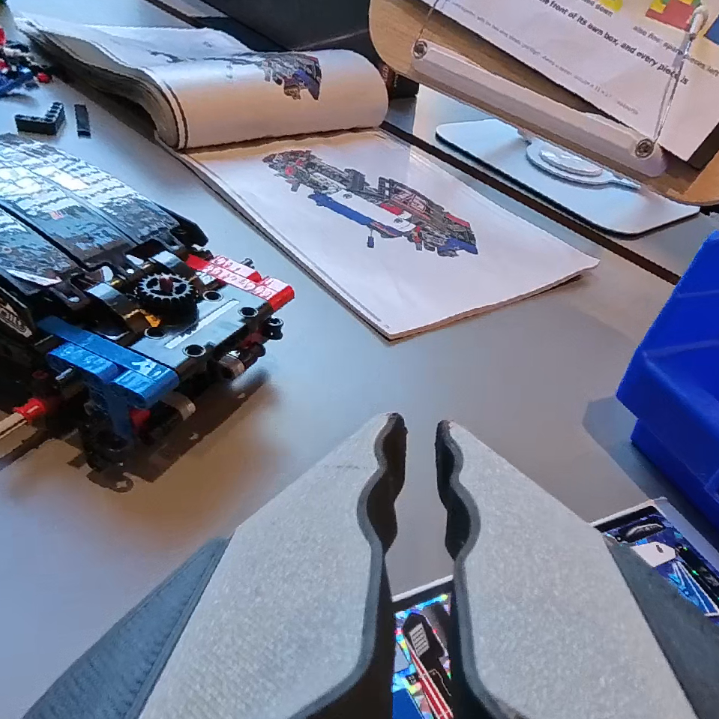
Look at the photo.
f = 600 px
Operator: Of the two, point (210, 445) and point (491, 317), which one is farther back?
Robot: point (491, 317)
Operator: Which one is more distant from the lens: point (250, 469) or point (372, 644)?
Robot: point (250, 469)
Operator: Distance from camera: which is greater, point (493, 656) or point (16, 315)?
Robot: point (16, 315)
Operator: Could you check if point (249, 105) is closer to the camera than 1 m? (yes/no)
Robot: Yes.
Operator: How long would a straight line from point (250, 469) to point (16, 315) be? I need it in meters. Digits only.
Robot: 0.092
